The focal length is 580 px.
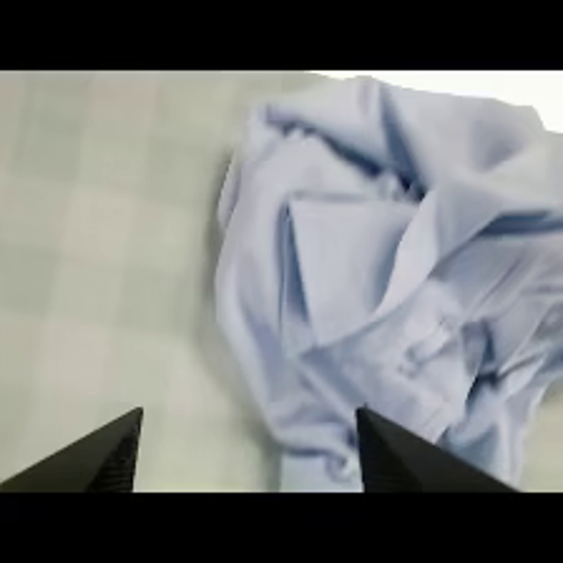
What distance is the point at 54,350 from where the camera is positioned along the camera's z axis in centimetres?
34.3

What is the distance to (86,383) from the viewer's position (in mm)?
344

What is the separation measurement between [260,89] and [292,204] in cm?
8.5

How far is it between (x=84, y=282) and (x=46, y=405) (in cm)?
7.6

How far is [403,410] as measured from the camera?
1.185 feet

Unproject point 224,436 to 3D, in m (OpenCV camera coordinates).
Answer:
(-0.012, 0.075, 0.352)

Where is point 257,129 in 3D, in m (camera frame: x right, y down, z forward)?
(0.009, -0.120, 0.375)

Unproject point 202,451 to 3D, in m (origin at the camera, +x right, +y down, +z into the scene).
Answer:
(-0.025, 0.084, 0.349)

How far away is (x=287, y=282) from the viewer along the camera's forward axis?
0.362 metres

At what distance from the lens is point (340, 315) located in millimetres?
362

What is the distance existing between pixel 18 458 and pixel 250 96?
10.59 inches

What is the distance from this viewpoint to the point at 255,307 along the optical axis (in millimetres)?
361

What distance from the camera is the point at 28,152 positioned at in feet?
1.162

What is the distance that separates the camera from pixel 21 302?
343 mm

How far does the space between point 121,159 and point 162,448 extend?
0.181 m

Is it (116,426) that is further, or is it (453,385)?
(453,385)

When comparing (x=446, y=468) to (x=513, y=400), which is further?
(x=513, y=400)

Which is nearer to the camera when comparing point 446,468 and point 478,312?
point 446,468

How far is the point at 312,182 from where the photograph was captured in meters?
0.376

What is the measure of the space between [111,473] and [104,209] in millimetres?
230

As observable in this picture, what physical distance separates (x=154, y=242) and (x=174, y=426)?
0.374 ft
